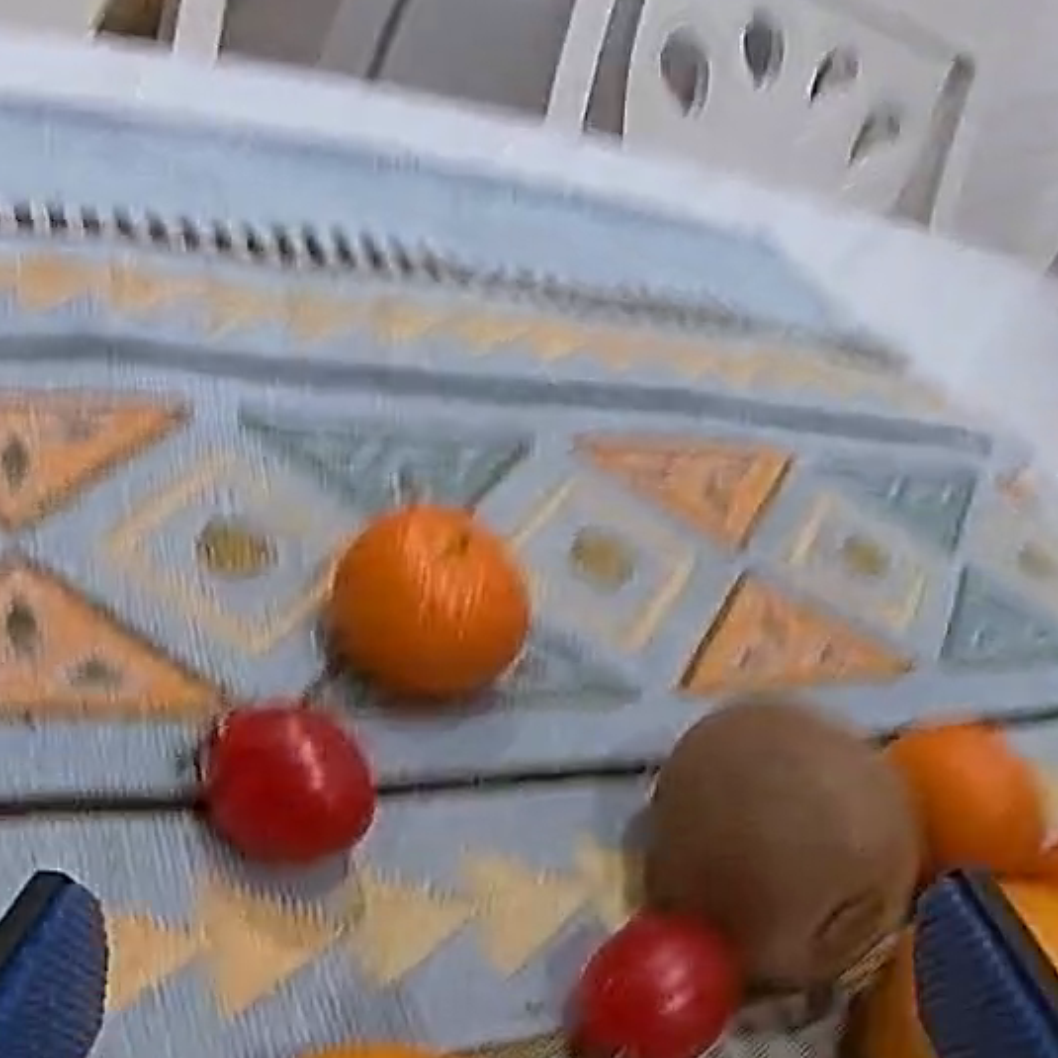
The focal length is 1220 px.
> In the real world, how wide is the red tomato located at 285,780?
About 3.0 cm
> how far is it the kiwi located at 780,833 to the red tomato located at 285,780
About 8.9 cm
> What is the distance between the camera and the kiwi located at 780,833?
About 21.4 cm
